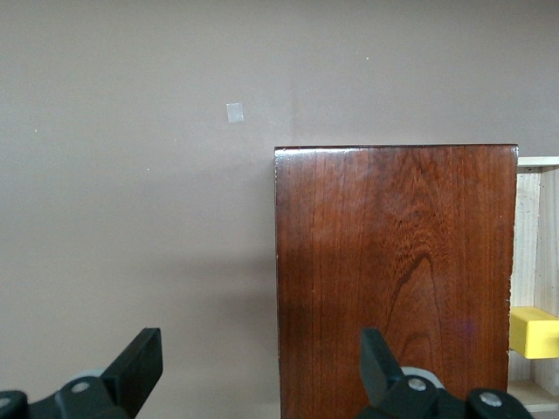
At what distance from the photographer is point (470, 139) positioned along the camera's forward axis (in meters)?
0.557

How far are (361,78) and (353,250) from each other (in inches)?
12.63

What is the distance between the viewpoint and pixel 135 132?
0.534 meters

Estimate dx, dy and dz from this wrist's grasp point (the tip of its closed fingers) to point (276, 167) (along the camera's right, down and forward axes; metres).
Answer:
(0.004, -0.109, 0.178)

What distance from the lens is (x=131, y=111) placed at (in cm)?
53.1

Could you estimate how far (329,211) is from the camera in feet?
1.144

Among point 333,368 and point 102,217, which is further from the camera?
point 102,217

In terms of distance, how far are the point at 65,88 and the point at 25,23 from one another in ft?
0.356

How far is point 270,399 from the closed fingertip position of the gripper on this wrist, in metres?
0.496

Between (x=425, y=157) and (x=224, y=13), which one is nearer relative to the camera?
(x=425, y=157)

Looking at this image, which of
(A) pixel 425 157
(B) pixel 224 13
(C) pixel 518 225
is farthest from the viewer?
(B) pixel 224 13

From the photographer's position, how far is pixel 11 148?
1.736 ft

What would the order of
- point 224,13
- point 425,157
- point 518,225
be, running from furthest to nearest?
1. point 224,13
2. point 518,225
3. point 425,157

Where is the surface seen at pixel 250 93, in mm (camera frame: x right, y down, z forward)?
(-51, -190, 536)

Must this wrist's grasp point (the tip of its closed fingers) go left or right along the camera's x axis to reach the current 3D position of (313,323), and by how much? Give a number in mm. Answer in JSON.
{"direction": "right", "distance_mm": 43}

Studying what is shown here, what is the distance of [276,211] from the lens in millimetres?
346

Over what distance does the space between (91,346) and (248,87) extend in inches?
19.72

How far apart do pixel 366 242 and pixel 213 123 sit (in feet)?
1.052

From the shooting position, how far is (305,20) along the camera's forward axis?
1.734 feet

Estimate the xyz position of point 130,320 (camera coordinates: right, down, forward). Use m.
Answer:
(-0.253, 0.180, 0.562)

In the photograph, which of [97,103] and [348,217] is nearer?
[348,217]

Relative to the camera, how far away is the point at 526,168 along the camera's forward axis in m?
0.437

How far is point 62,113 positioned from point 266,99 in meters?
0.322

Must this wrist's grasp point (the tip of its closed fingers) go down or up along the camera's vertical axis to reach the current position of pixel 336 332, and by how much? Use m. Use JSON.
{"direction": "down", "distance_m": 0.065}

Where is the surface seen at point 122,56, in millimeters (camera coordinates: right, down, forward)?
(-248, -244, 522)

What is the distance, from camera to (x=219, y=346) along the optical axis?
572 mm

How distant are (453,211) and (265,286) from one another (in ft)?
1.056
